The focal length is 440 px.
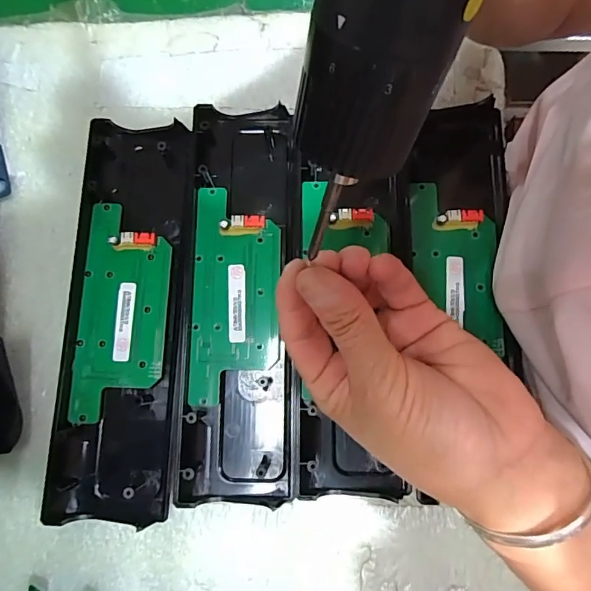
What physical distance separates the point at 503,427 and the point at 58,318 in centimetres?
26.1

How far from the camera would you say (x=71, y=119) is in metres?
0.307

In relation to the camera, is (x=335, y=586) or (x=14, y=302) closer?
(x=335, y=586)

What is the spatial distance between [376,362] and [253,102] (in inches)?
8.97

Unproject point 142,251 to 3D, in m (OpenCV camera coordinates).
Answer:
(-0.099, -0.028, 0.280)

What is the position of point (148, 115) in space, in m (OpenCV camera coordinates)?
(-0.104, -0.127, 0.307)

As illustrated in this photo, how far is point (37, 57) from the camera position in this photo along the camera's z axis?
1.042 ft

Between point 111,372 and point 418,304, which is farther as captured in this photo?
point 111,372

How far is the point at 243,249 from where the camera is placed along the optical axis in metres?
0.279

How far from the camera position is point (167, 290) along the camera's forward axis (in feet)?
0.915

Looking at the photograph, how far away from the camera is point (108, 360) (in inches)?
10.60

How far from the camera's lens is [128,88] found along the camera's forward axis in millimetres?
309

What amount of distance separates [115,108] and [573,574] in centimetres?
36.3

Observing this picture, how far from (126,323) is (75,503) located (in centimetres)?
10.8

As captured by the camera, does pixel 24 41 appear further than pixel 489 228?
Yes

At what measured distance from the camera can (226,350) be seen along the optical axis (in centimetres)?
26.9

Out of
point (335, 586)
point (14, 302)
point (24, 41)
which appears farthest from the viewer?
point (24, 41)

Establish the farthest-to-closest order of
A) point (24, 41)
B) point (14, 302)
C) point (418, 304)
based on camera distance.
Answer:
point (24, 41) > point (14, 302) > point (418, 304)

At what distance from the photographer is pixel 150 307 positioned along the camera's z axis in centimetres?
27.5

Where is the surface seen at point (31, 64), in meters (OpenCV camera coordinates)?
(-0.191, -0.168, 0.316)

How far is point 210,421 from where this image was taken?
266mm

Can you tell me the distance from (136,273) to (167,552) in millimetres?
170

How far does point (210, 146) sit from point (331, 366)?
187 millimetres
